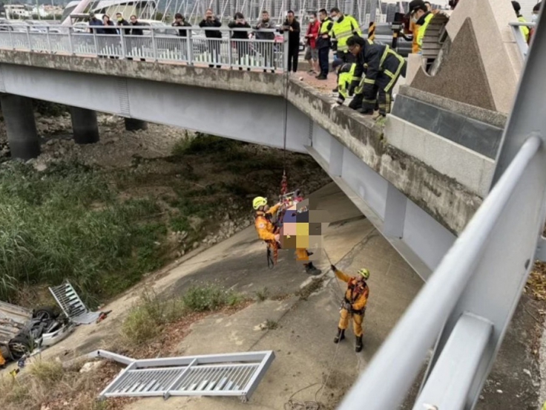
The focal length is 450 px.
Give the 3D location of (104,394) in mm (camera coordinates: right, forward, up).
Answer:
(-2578, 6777, -2884)

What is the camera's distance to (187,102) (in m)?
12.8

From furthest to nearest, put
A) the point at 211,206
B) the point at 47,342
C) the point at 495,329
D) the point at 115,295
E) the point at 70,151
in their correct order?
the point at 70,151 > the point at 211,206 > the point at 115,295 > the point at 47,342 > the point at 495,329

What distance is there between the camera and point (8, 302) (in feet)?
38.0

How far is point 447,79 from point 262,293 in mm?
5744

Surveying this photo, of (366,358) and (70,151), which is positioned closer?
(366,358)

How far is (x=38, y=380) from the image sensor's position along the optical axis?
7553 millimetres

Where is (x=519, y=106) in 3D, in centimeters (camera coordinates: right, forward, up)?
(86, 157, 34)

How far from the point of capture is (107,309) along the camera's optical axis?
11.7 m

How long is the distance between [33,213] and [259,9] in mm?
18277

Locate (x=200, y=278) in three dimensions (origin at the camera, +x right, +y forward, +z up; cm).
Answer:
(-187, 1155, -189)

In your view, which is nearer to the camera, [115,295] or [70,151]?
[115,295]

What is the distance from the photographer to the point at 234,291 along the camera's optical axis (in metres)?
10.00

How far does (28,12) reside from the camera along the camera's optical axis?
7104 cm

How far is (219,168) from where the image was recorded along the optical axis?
64.5ft

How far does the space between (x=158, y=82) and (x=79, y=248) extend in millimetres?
5480

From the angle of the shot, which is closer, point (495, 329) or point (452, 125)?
point (495, 329)

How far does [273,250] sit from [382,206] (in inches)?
91.8

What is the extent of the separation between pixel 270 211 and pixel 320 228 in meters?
1.02

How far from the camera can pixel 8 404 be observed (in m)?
7.14

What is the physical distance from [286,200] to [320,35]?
192 inches

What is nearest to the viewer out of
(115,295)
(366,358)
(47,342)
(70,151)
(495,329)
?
(495,329)

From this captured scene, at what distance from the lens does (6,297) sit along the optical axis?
1162cm
